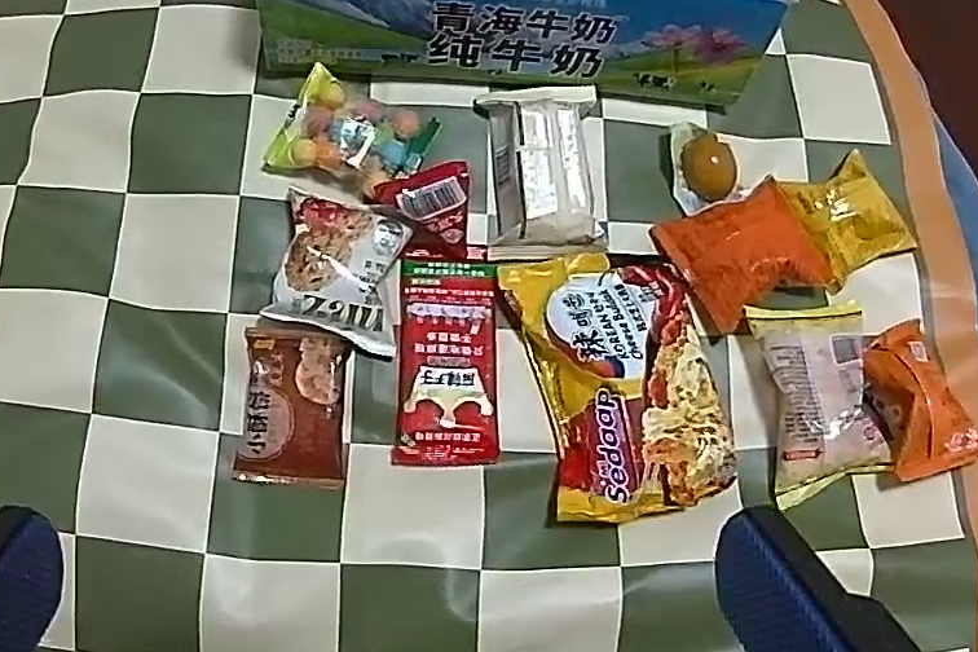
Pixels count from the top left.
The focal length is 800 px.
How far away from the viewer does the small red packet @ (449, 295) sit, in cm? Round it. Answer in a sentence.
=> The camera is separated from the small red packet @ (449, 295) by 44cm.
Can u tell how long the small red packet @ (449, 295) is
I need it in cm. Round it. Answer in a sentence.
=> At full length, the small red packet @ (449, 295) measures close to 11cm.
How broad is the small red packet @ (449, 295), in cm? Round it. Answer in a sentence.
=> The breadth of the small red packet @ (449, 295) is about 5cm.
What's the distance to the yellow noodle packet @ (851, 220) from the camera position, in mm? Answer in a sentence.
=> The depth of the yellow noodle packet @ (851, 220) is 452mm.
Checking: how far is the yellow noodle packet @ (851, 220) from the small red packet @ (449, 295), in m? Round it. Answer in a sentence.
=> The 3D distance between the yellow noodle packet @ (851, 220) and the small red packet @ (449, 295) comes to 0.27m.
